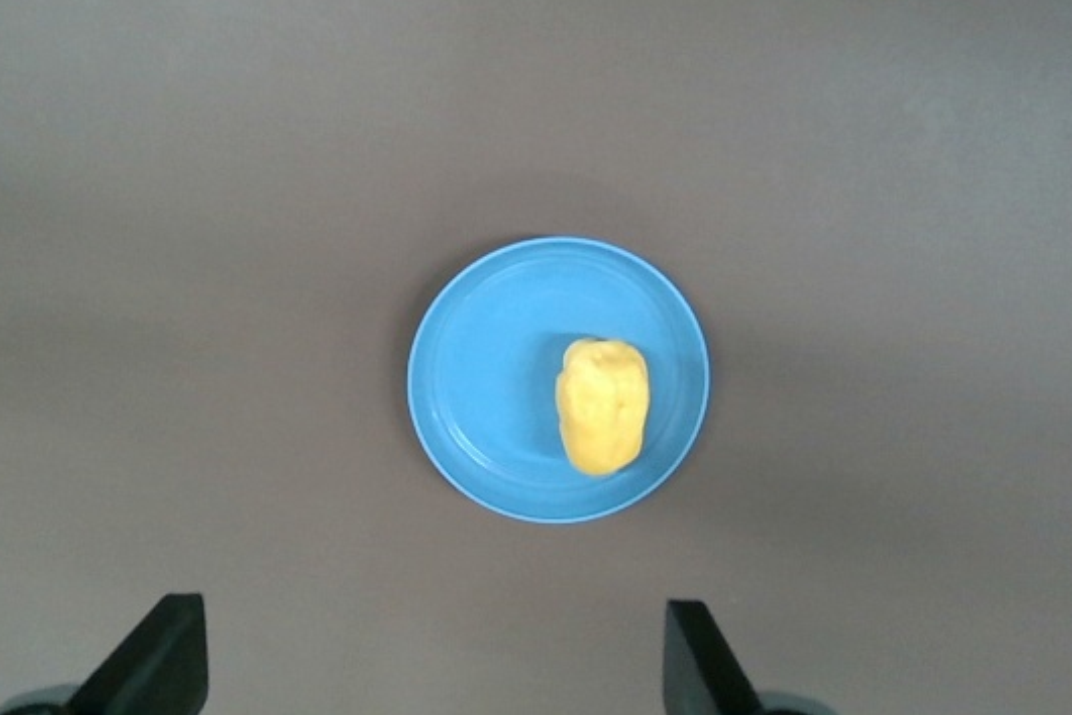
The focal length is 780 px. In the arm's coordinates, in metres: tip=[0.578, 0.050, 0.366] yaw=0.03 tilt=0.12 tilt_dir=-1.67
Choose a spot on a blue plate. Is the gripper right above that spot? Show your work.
Blue plate: pixel (495, 334)
Going straight down, the gripper lands at: (479, 295)
Offset right in the image ≈ 0.010 m
Offset up in the image ≈ -0.026 m
Image right, in the arm's axes = (cos(yaw), sin(yaw)) = (cos(0.03), sin(0.03)) = (1.000, 0.030)
Image up, in the arm's axes = (-sin(yaw), cos(yaw)) = (-0.030, 1.000)
Move = offset right * image right + offset up * image up = 0.010 * (1.000, 0.030) + (-0.026) * (-0.030, 1.000) = (0.011, -0.026) m
Target = tip + move = (0.578, 0.050) + (0.011, -0.026) = (0.589, 0.024) m
Distance to move = sqrt(0.011^2 + (-0.026)^2) = 0.028 m
Lined up (within 0.02 m)? 0.028 >= 0.02, so no
